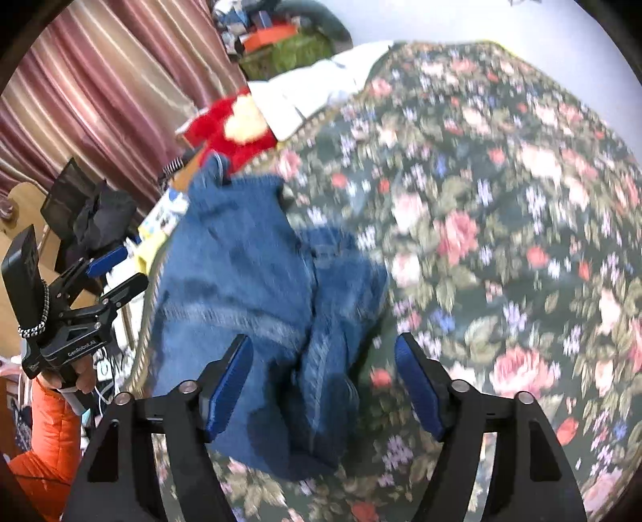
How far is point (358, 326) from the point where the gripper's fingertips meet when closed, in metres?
0.05

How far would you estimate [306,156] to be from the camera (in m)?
0.34

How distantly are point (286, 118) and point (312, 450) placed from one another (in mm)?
560

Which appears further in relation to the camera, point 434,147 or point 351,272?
point 434,147

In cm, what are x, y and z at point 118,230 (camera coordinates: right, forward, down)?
(-97.4, 86.2, -19.3)

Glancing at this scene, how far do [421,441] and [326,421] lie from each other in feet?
0.27

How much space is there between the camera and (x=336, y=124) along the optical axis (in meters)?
0.38

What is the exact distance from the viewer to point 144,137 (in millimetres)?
1060

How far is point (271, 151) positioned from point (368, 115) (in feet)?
0.60

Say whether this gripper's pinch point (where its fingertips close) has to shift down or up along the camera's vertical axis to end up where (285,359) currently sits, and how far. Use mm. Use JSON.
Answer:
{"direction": "down", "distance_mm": 24}

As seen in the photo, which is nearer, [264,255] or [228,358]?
[228,358]

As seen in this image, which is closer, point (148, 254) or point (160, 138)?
point (148, 254)

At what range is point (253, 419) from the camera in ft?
0.49

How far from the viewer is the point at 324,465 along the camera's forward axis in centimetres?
14.8

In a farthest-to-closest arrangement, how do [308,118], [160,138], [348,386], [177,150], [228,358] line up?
[177,150] → [160,138] → [308,118] → [348,386] → [228,358]

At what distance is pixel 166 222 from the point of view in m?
0.68

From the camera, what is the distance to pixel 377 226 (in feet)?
0.96

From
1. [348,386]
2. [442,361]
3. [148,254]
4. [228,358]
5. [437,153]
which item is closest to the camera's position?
[228,358]

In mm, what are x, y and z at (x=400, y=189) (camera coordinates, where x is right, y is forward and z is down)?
(96, 286, -102)

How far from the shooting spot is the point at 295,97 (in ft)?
1.48

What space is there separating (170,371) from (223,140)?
1.518 ft

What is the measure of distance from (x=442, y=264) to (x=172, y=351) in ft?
0.95

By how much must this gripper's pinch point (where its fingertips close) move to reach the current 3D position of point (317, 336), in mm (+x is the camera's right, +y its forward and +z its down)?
(-5, 42, 9)

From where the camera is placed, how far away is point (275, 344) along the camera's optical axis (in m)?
0.17

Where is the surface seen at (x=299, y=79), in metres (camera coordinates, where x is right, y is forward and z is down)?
(-0.057, 0.465, -0.466)

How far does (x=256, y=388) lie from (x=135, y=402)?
0.343ft

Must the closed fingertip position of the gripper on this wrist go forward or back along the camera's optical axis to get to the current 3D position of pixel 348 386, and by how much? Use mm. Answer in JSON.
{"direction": "forward", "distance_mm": 29}
